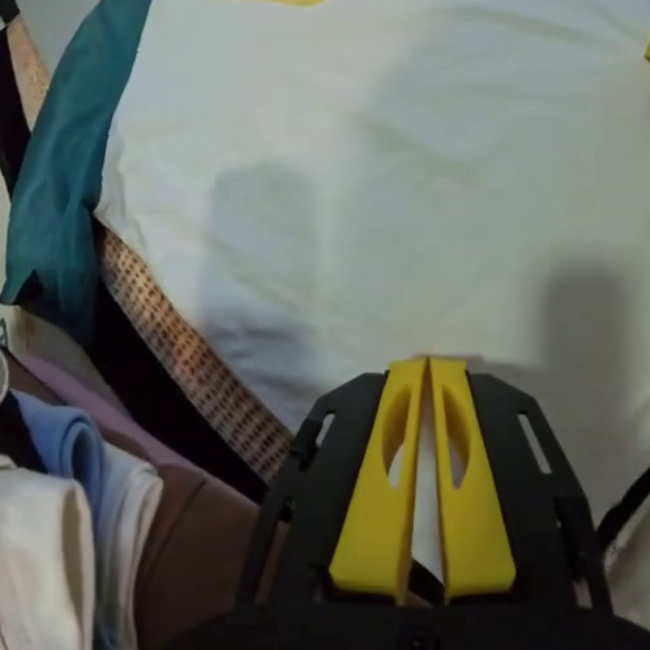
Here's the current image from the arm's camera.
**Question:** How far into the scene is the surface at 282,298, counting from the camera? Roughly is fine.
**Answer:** 0.25 meters.

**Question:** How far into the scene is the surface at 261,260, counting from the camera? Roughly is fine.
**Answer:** 0.25 meters.

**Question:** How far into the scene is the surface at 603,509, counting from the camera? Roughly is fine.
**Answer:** 0.18 meters.

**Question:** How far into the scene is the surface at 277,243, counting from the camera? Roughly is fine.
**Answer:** 0.25 meters.

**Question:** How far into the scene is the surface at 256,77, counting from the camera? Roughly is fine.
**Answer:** 0.25 meters.

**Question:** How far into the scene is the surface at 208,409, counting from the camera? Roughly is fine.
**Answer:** 0.29 meters.

